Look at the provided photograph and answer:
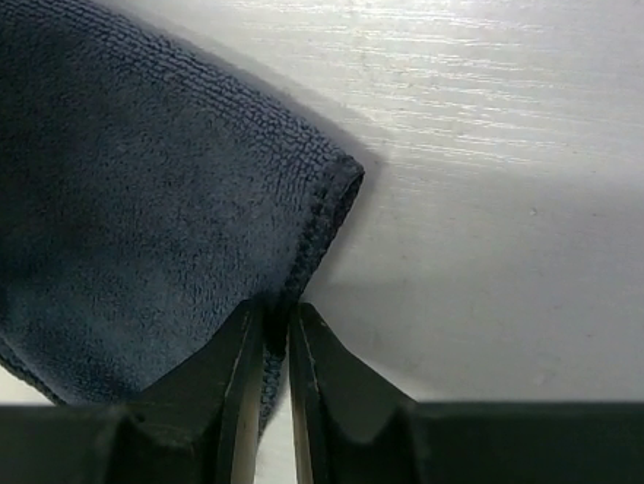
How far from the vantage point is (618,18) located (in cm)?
9.6

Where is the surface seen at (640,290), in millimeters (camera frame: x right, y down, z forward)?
(60, 9, 114)

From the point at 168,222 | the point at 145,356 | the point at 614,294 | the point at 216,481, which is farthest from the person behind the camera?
the point at 145,356

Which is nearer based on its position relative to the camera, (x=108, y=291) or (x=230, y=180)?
(x=230, y=180)

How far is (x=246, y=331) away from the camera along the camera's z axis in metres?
0.119

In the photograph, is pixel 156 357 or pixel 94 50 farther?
pixel 156 357

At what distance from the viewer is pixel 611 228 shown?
11.1 cm

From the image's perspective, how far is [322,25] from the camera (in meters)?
0.115

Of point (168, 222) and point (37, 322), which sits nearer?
point (168, 222)

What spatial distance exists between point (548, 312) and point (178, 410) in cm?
8.1

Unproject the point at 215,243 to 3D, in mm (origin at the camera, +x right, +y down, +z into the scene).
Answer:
(-26, 0, 139)

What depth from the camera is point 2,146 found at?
0.149m

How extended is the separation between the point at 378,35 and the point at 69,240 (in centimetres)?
10.0

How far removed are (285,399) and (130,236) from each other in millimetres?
63

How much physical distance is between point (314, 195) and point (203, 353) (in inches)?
1.64

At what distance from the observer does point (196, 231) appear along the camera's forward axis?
13.9 centimetres

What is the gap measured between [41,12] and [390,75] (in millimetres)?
83

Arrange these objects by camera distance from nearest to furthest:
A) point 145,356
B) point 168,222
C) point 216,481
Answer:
point 216,481 < point 168,222 < point 145,356

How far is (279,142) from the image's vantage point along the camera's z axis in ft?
0.404

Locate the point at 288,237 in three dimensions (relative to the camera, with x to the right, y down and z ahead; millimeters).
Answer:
(-8, -1, 131)

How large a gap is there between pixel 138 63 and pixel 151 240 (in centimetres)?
4.4

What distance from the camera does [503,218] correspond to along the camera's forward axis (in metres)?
0.118

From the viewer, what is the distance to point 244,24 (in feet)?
0.398
